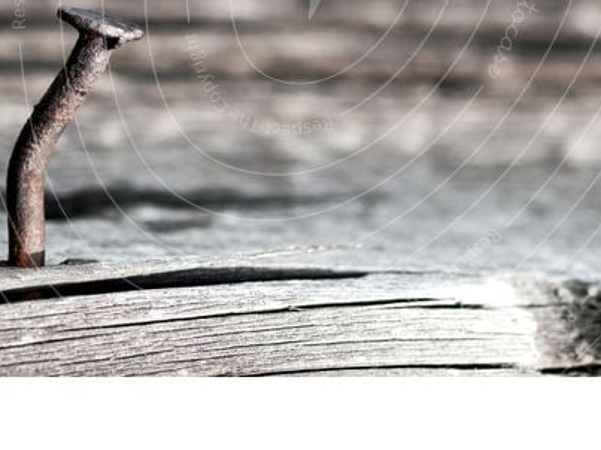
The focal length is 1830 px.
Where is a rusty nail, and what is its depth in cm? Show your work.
Location: (52, 128)
Edge pixels: (11, 262), (97, 12)
Size in the image = sqrt((97 - 11)^2 + (262 - 12)^2) = 264 px
Actual size ≈ 2.8 cm
Depth = focal length * actual size / size in the image = 1830 * 2.8 / 264 = 19.4 cm
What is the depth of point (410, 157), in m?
0.255
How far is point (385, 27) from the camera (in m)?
0.278
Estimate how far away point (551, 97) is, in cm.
27.0
